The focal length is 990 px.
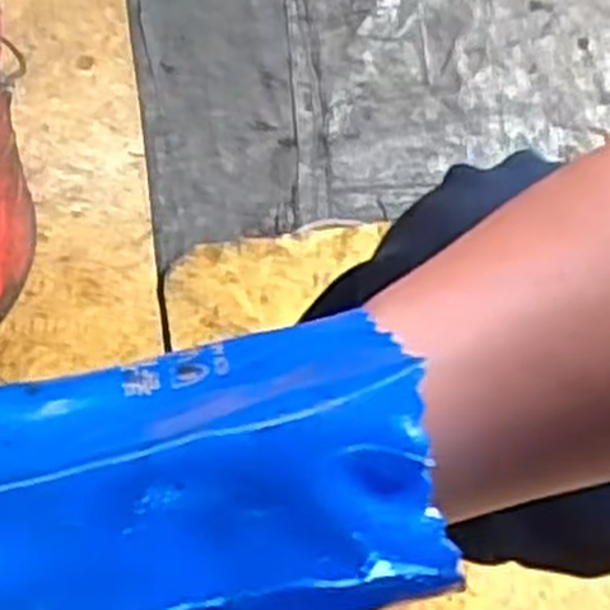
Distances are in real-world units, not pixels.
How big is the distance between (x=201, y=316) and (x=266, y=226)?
0.341 ft

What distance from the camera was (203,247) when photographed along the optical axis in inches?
33.31

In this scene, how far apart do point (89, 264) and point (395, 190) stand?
280mm

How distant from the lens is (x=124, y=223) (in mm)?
863

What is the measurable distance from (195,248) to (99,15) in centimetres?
27.7

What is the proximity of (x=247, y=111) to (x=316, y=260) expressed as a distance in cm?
16.9

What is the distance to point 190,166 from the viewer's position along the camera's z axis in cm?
90.1

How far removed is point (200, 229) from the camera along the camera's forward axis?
0.871m

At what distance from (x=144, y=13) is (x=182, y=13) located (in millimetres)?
38

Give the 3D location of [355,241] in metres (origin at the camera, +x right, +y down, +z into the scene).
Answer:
(0.041, -0.056, 0.870)

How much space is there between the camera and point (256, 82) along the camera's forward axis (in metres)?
0.932

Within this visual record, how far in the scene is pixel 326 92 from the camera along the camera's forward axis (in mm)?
927

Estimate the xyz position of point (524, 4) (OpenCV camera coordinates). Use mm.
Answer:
(205, -288, 975)

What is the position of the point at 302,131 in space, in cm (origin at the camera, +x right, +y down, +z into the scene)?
(-0.4, -16.1, 91.8)

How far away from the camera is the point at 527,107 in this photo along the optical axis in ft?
3.050

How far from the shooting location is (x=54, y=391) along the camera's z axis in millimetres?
252

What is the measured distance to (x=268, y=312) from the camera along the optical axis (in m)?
0.842

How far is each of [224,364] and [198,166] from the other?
0.665 m
